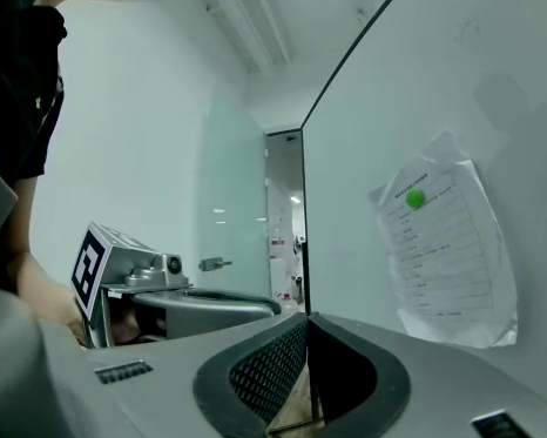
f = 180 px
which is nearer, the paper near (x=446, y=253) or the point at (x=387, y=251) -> It looks like the paper near (x=446, y=253) is nearer.
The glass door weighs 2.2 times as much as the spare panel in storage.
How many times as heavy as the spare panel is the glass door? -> 2.2 times
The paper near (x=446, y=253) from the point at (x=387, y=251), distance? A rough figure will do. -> Just about 12 cm.
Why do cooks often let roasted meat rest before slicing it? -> Resting helps the meat hold on to its juices when it is cut.
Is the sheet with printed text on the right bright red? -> No, the sheet with printed text is white.
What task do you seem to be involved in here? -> Handling something at a wall or door
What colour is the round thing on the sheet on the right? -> Green
